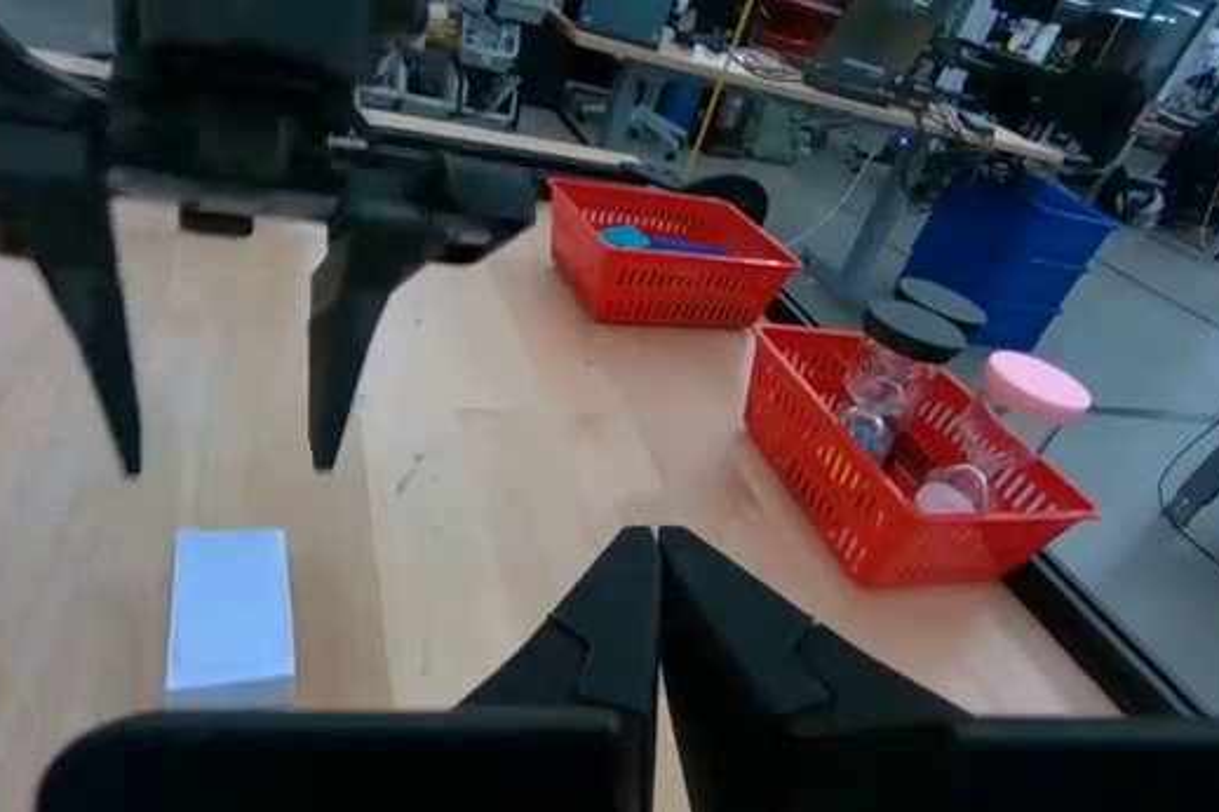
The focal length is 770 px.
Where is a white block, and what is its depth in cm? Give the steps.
Pixel: (233, 609)
Edges: (172, 618), (290, 618)
Size in the image = 290 − 172 = 118 px
True size ≈ 3.3 cm
Distance = focal length × true size / size in the image = 770 × 3.3 / 118 = 21.5 cm
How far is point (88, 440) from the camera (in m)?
0.30
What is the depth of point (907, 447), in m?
0.41
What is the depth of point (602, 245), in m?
0.45
